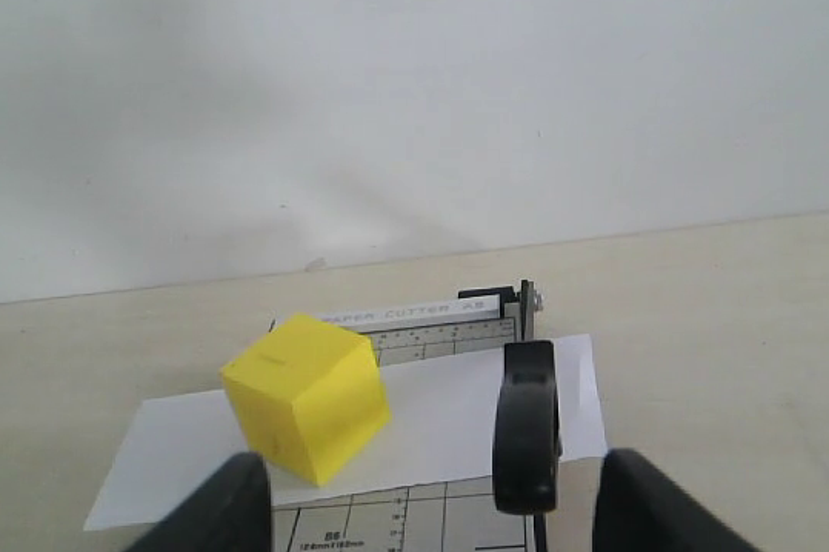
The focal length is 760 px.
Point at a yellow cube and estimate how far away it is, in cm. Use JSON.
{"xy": [306, 394], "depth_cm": 38.3}
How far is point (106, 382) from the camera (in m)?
0.597
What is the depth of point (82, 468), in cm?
51.6
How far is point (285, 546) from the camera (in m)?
0.381
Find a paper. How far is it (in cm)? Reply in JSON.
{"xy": [436, 440], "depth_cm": 42.2}
